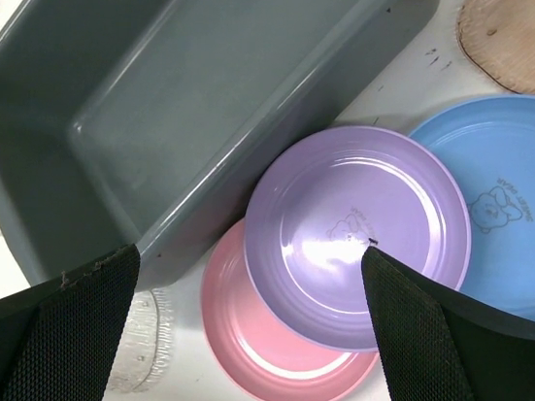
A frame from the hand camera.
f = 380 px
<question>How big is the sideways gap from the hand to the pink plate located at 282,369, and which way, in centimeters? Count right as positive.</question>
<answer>+2.4</answer>
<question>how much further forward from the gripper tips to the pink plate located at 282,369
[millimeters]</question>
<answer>40</answer>
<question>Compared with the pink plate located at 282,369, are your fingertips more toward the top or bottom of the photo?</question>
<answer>top</answer>
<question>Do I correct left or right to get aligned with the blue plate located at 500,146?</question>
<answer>right</answer>
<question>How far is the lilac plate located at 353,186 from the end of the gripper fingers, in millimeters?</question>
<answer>232</answer>
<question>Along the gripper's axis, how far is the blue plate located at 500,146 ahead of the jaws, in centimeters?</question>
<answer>17.8</answer>
